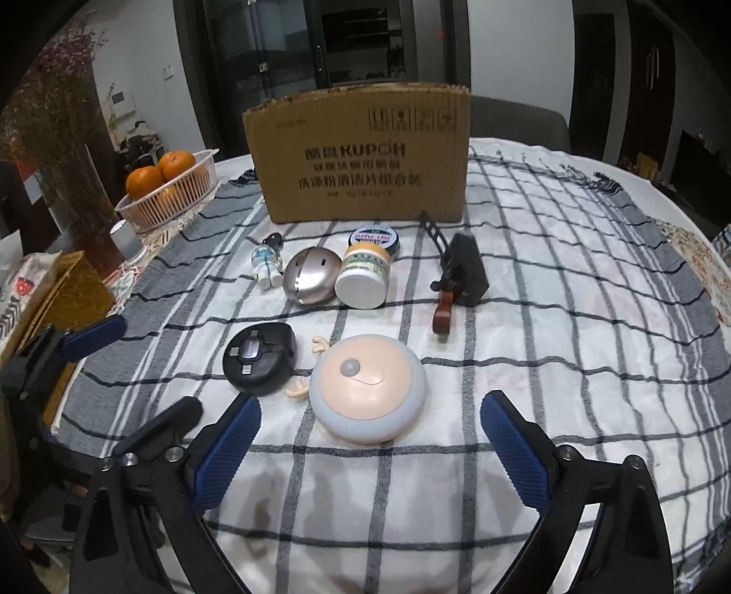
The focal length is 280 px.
Tell me: point (x=249, y=499) or point (x=277, y=395), which is nearer the camera?

Point (x=249, y=499).

What's the additional depth of point (x=455, y=189) compared with point (x=366, y=363), in cm? Roughly is fine.

~10 centimetres.

Tell me if point (x=564, y=301) is nearer to the camera than 9 centimetres.

No.

Which has the lower depth value, point (x=341, y=444) or point (x=529, y=264)?

Point (x=341, y=444).

What distance is there between point (x=366, y=363) and point (x=341, y=444), in cm? Roughly is fine.

~5 centimetres.

Quick check: how far is point (x=249, y=499) from point (x=277, y=395), in cm? Roughly is fine.

~8 centimetres.

